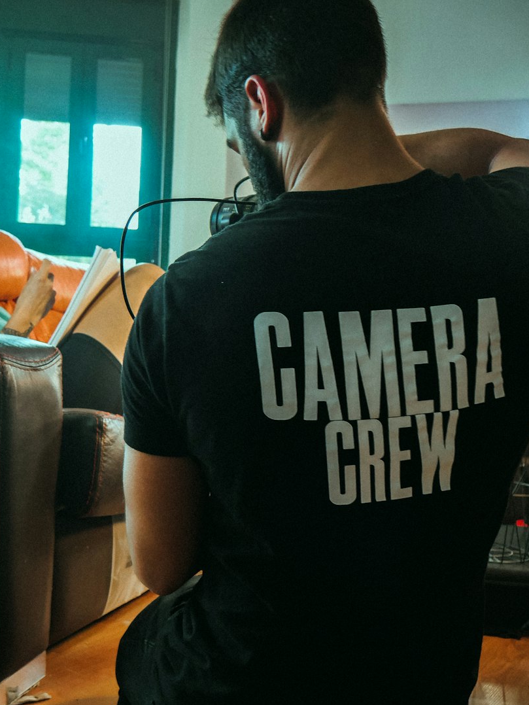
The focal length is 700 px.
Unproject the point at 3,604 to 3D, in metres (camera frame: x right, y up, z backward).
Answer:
(-0.36, -0.34, -0.94)

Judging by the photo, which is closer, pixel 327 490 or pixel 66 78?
pixel 327 490

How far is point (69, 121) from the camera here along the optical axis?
3688mm

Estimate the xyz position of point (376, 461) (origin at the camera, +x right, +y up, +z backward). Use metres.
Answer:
(0.08, -0.08, -0.51)

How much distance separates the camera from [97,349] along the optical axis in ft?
4.54

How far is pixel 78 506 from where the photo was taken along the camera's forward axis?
1.11 m

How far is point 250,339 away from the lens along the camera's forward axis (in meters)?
0.50

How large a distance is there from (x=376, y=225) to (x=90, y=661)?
973mm

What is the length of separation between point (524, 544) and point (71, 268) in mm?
1787

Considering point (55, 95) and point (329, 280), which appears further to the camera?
point (55, 95)

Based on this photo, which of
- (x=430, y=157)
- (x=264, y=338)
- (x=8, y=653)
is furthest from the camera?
(x=8, y=653)

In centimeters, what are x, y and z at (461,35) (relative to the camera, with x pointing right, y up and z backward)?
(94, 150, -339)

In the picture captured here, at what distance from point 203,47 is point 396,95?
103cm

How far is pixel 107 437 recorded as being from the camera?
112 cm

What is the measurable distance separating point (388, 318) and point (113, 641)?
997 mm

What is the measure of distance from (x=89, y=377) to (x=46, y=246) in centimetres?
252

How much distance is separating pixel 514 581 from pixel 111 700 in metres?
0.87

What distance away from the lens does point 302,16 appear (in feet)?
1.90

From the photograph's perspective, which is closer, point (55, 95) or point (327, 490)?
point (327, 490)

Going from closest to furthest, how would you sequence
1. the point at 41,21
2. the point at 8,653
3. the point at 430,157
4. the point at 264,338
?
the point at 264,338
the point at 430,157
the point at 8,653
the point at 41,21

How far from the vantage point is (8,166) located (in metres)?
3.66

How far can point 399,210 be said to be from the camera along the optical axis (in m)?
0.52

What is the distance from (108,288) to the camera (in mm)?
1417
